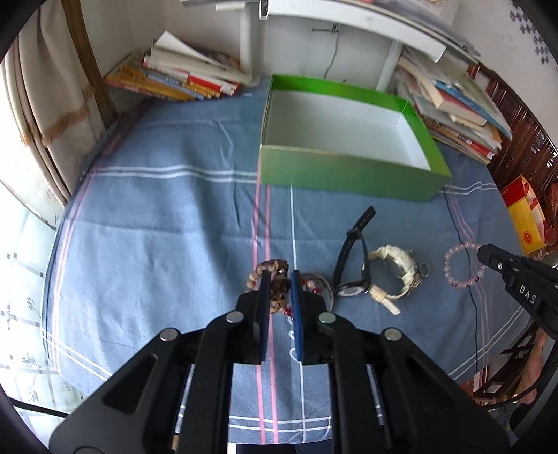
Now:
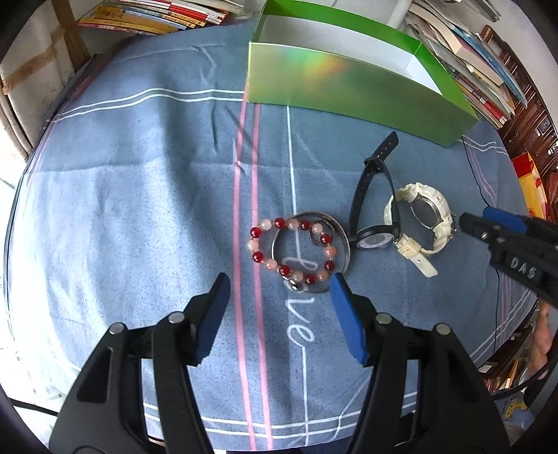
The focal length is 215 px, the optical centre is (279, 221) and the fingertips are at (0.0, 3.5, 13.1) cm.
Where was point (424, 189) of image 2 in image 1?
[391, 250]
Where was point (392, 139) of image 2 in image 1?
[369, 212]
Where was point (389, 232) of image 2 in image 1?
[360, 286]
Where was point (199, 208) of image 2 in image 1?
[230, 270]
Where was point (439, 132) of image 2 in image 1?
[418, 192]
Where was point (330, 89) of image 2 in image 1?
[323, 175]
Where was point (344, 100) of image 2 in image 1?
[336, 180]
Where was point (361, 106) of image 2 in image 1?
[349, 184]
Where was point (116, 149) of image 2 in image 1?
[159, 218]
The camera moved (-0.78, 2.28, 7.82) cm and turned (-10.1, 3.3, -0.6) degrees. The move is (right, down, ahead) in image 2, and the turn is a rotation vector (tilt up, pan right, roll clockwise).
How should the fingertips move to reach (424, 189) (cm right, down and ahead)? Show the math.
Same point in image 1: (391, 250)
Lens distortion: too large to triangulate
Estimated depth ≈ 15.1 cm
Right of the camera ≈ 12.3 cm
Down from the camera ≈ -2.8 cm
From the fingertips = (right, down, depth) - fingertips = (12.3, -2.8, 15.1) - (0.0, 3.5, 13.1) = (12.3, -6.3, 2.0) cm
If I closed now, would that point be between the fingertips? no
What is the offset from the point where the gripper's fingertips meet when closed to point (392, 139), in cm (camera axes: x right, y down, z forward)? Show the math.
Same point in image 1: (369, 212)
Lens distortion: too large to triangulate
Estimated depth ≈ 17.1 cm
Right of the camera ≈ 10.6 cm
Down from the camera ≈ -7.7 cm
From the fingertips = (right, down, depth) - fingertips = (10.6, -7.7, 17.1) - (0.0, 3.5, 13.1) = (10.6, -11.2, 4.0) cm
If I closed now, would that point be between the fingertips? no
